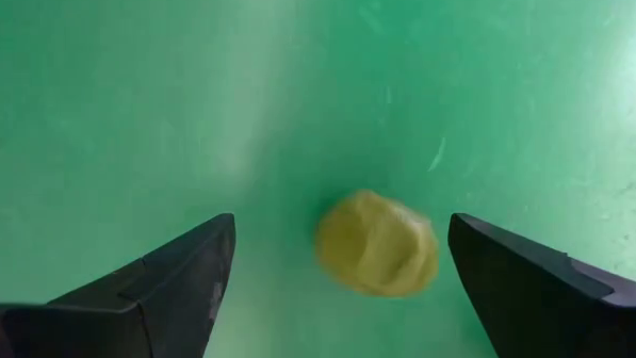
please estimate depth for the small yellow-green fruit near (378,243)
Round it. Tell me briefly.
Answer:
The range from the camera to the small yellow-green fruit near (378,243) is 6 inches.
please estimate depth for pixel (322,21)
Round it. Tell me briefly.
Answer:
The range from the camera to pixel (322,21) is 7 inches.
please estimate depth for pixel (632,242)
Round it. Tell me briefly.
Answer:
The range from the camera to pixel (632,242) is 8 inches.
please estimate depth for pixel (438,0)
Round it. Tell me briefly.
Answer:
The range from the camera to pixel (438,0) is 7 inches.
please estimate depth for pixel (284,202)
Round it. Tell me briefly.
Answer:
The range from the camera to pixel (284,202) is 7 inches.
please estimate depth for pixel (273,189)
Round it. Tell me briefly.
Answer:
The range from the camera to pixel (273,189) is 7 inches.
